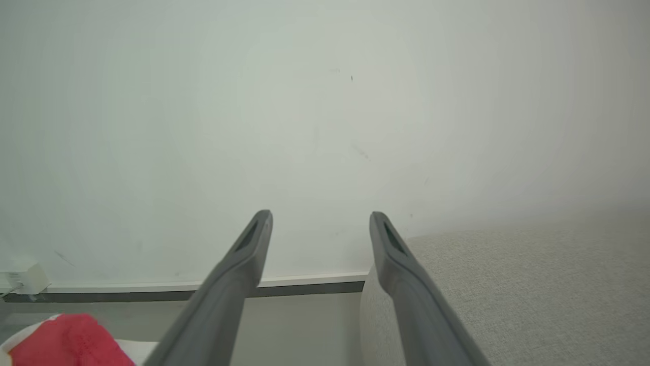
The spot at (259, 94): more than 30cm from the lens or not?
yes

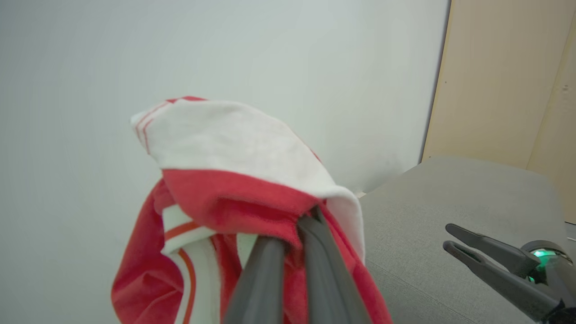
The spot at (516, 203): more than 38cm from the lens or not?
yes

